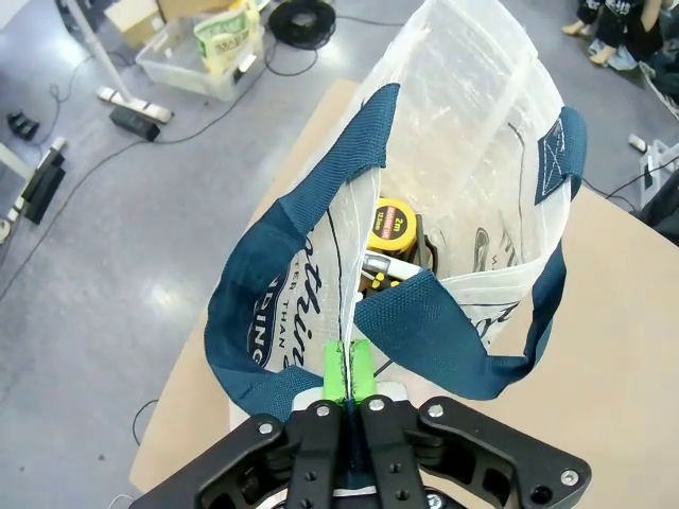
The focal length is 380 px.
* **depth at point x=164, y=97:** 154 cm
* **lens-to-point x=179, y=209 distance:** 138 cm
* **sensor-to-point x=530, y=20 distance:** 185 cm
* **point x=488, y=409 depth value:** 39 cm
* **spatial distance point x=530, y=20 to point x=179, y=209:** 225 cm
